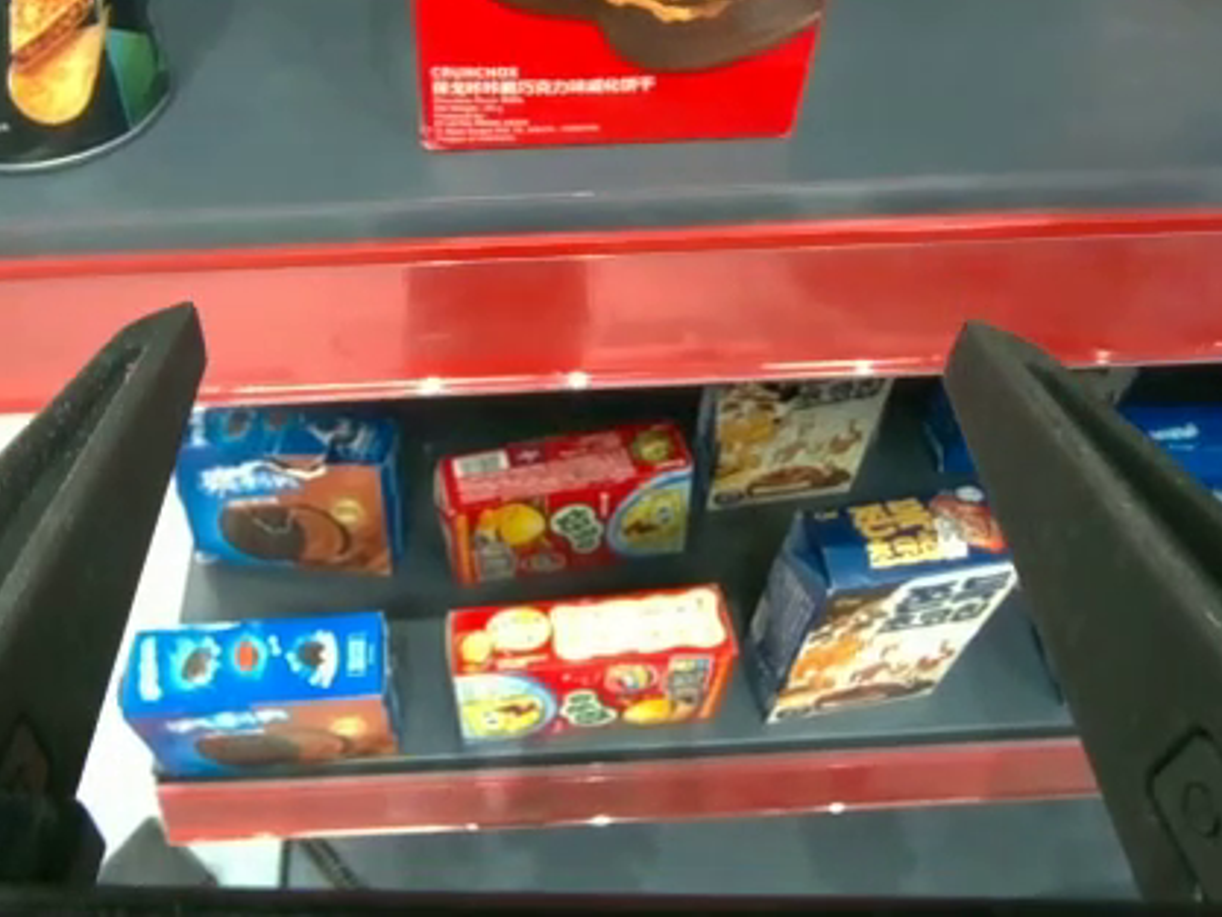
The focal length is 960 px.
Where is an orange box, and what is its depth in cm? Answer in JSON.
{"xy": [587, 663], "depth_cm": 47.4}
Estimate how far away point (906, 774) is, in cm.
52.4
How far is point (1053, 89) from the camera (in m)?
0.25
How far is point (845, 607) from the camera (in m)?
0.44
